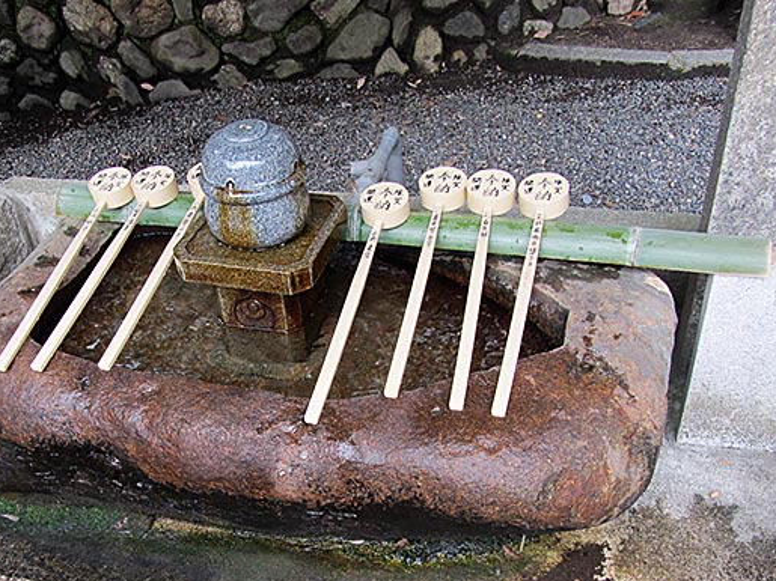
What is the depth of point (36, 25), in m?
5.67
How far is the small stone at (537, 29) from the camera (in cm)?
569.1
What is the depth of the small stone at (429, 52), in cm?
570.7
